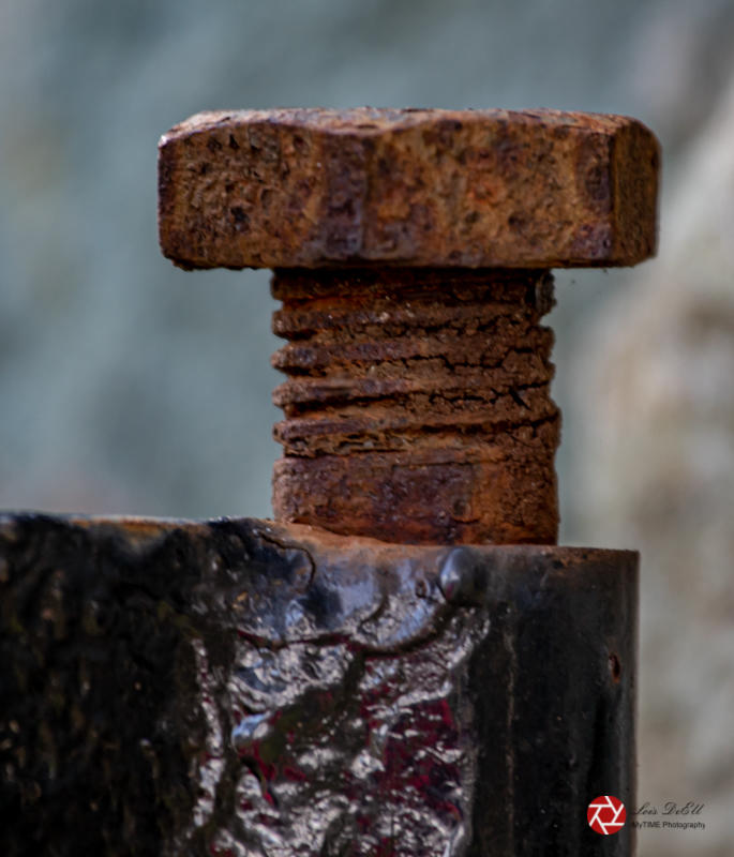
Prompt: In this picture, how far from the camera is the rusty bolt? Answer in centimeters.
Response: Approximately 10.9cm

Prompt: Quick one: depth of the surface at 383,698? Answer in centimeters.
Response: Approximately 10.2cm

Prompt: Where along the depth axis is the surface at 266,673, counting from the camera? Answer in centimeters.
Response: Approximately 10.2cm

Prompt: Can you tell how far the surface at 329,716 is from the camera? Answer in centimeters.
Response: Approximately 10.1cm

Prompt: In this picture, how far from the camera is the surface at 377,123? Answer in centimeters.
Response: Approximately 10.4cm

